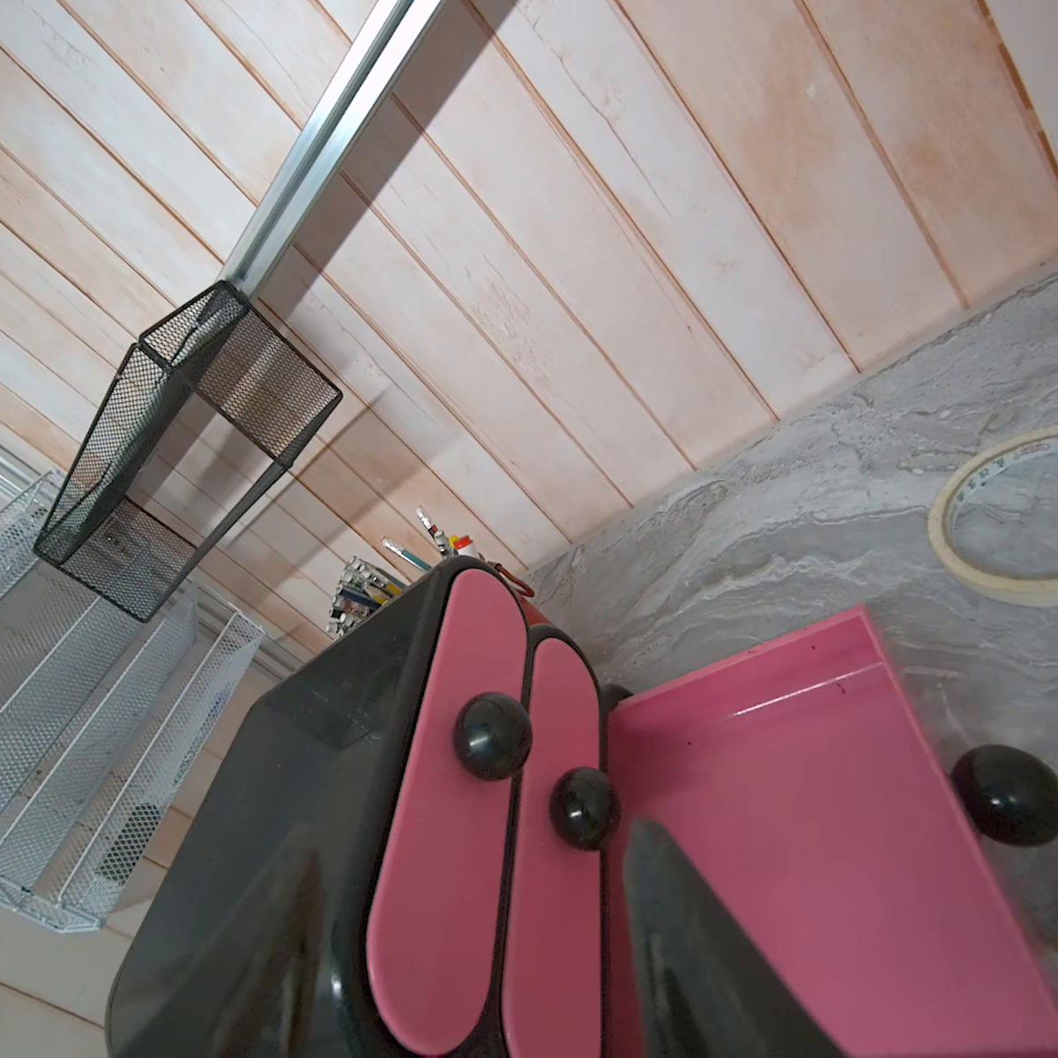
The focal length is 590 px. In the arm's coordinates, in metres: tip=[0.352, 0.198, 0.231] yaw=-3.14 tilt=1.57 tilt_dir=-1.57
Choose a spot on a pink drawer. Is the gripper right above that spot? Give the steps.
Pink drawer: pixel (815, 823)
Going straight down, the gripper lands: below the image
Gap right in the image ~ -0.002 m
Gap up in the image ~ 0.119 m
Image right, in the arm's axes = (cos(yaw), sin(yaw)) = (cos(-3.14), sin(-3.14)) = (-1.000, -0.002)
Image up, in the arm's axes = (-sin(yaw), cos(yaw)) = (0.002, -1.000)
Move = gap right * image right + gap up * image up = -0.002 * (-1.000, -0.002) + 0.119 * (0.002, -1.000) = (0.002, -0.119) m
Goal = tip + move = (0.352, 0.198) + (0.002, -0.119) = (0.354, 0.079) m
Distance to move = sqrt(0.002**2 + (-0.119)**2) = 0.119 m
Lined up (within 0.02 m)? 0.119 >= 0.02, so no
